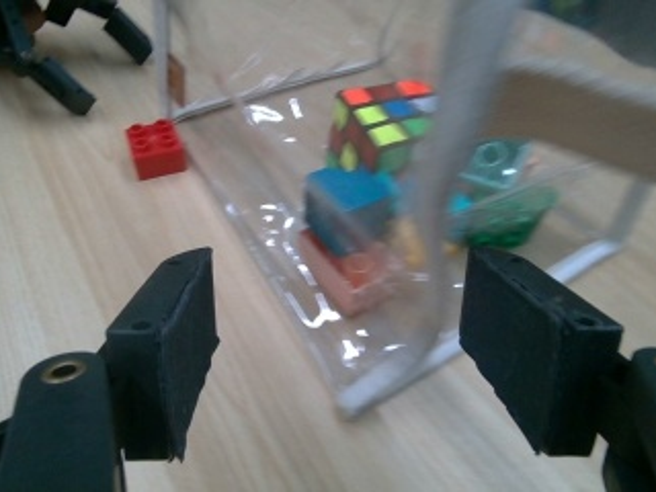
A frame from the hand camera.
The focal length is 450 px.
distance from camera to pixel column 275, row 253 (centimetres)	25.2
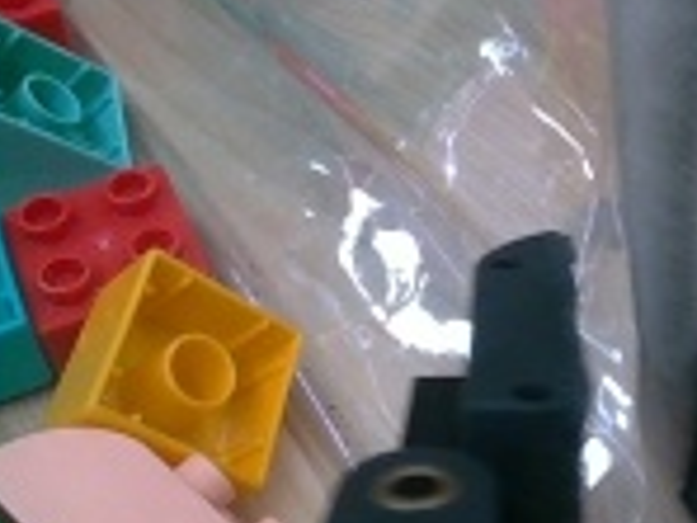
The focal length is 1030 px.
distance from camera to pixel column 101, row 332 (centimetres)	17.6
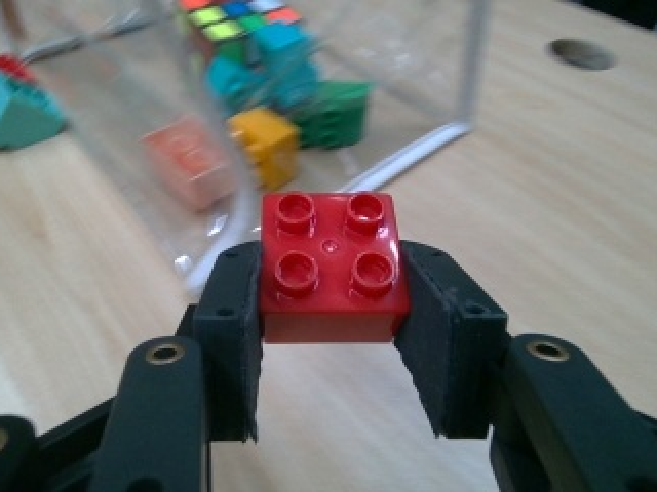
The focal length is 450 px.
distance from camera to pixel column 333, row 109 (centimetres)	24.3
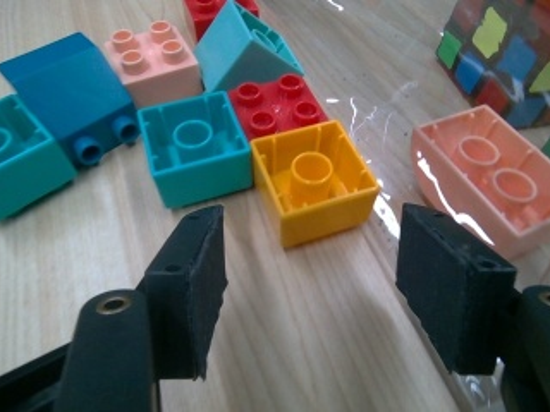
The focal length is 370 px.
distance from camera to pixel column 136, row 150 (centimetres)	15.0
